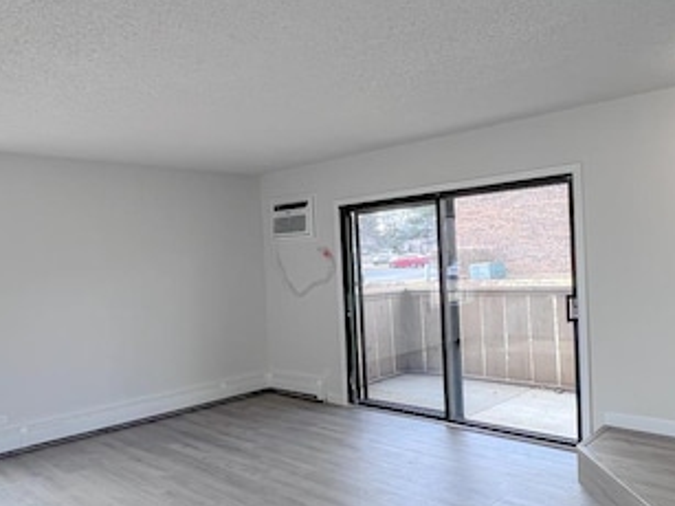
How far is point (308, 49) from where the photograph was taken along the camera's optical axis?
269 centimetres

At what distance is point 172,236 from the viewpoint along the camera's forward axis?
19.0 ft

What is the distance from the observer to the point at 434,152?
15.3 feet

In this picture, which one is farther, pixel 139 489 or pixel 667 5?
pixel 139 489

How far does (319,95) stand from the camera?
3.42 meters

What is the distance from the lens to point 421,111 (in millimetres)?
3823

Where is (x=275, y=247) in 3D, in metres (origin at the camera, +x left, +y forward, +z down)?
(0.63, 6.32, -0.05)

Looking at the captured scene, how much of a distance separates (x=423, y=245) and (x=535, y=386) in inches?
64.3

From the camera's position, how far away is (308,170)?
19.2ft

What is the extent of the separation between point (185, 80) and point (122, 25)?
2.31ft

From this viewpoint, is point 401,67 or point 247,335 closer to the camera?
point 401,67

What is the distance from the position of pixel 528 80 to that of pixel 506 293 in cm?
191

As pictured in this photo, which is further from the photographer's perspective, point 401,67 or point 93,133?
point 93,133

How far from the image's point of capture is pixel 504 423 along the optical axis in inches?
176

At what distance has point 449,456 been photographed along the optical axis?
3.93m

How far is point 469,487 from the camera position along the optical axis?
11.1 ft

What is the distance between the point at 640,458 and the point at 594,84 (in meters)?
2.22

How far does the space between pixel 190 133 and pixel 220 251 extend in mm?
2044

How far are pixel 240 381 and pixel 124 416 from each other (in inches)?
49.0

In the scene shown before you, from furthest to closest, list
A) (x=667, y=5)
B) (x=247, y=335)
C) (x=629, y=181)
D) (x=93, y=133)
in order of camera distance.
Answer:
(x=247, y=335), (x=93, y=133), (x=629, y=181), (x=667, y=5)

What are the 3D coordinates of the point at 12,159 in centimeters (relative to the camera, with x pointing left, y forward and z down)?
(258, 485, -74)

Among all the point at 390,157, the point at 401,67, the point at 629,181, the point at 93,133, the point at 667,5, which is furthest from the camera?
the point at 390,157

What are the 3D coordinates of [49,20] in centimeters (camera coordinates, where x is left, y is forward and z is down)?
(110, 234, -89)
